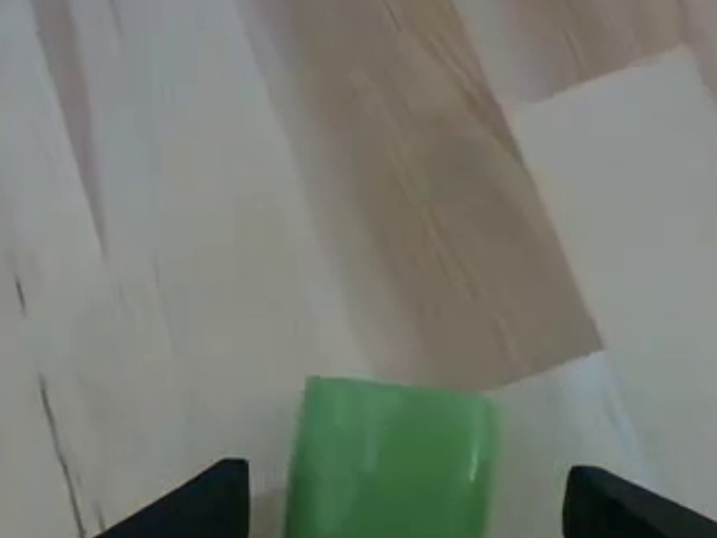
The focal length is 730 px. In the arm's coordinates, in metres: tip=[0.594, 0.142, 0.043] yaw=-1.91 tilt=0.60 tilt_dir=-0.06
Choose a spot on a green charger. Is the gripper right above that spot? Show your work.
Green charger: at (384, 516)
Where the gripper would land: (411, 497)
Gap right in the image ≈ -0.003 m
Gap up in the image ≈ -0.003 m
Image right, in the arm's axes = (cos(yaw), sin(yaw)) = (cos(-1.91), sin(-1.91)) = (-0.333, -0.943)
Image up, in the arm's axes = (-sin(yaw), cos(yaw)) = (0.943, -0.333)
Move = gap right × image right + gap up × image up = -0.003 × (-0.333, -0.943) + (-0.003) × (0.943, -0.333) = (-0.002, 0.004) m
Target = tip + move = (0.594, 0.142) + (-0.002, 0.004) = (0.592, 0.146) m
Length of the move = √((-0.002)² + 0.004²) = 0.004 m
Lined up (within 0.02 m)? 0.004 < 0.02, so yes
